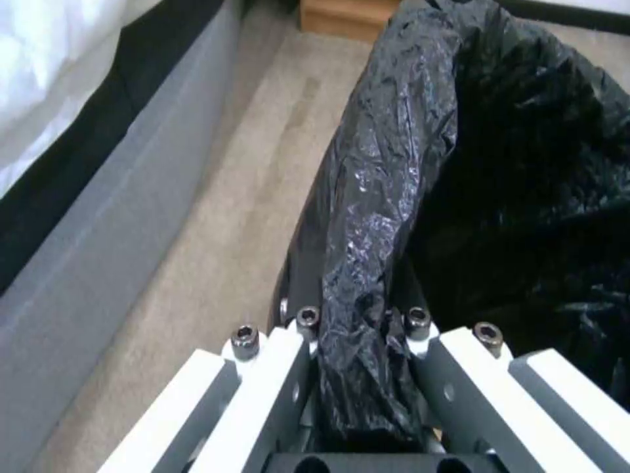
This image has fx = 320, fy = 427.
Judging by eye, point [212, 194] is 71cm from the camera.
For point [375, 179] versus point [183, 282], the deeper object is point [183, 282].
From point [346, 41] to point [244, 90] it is 38cm.
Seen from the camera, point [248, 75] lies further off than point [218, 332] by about 38cm.
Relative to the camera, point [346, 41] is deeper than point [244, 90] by 15cm.
